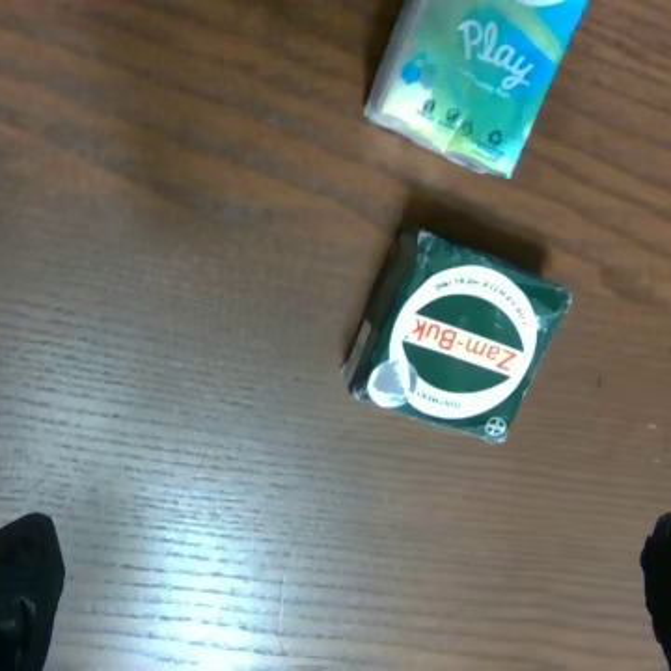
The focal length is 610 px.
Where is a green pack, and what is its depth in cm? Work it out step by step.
Pixel: (465, 314)
Edge pixels: (422, 419), (488, 255)
Apparent size = √((488 - 422)² + (419 - 255)²) = 177 px
Actual size ≈ 6.1 cm
Distance = focal length × actual size / apparent size = 610 × 6.1 / 177 = 21.0 cm
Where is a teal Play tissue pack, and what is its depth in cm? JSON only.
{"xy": [474, 56], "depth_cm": 18.1}
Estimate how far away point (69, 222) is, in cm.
19.6
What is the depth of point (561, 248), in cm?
24.0
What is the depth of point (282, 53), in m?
0.198
